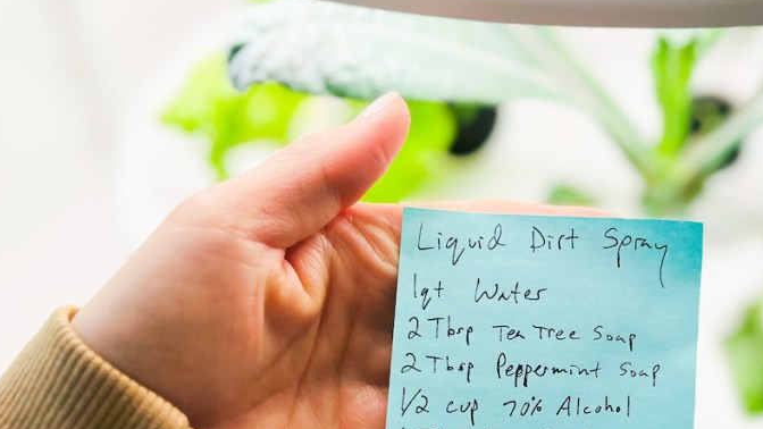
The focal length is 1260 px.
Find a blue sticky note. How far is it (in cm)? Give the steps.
Position in the image: (544, 366)
Edges: (391, 392), (695, 338)
Size in pixels = sqrt((695 - 391)**2 + (392 - 338)**2) = 309 px
Physical size ~ 8.1 cm
Distance = focal length * physical size / size in pixels = 1260 * 8.1 / 309 = 33.0 cm
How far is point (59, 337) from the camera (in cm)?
31.9
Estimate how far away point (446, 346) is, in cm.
33.0
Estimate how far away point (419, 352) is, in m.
0.330
